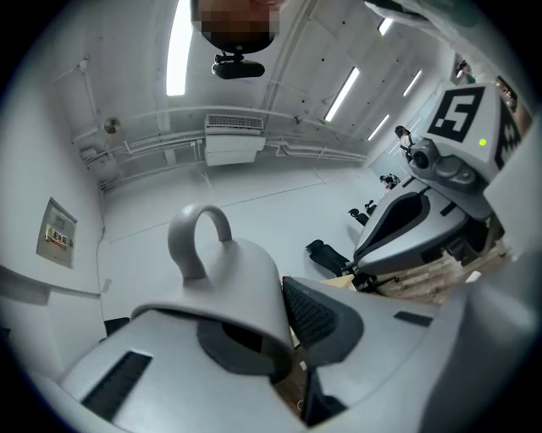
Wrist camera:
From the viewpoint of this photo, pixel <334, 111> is 2.0 meters away.
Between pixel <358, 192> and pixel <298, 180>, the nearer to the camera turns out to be pixel <298, 180>.
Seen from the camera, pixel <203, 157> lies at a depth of 1.9 meters.
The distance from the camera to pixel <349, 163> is 4.5 meters.
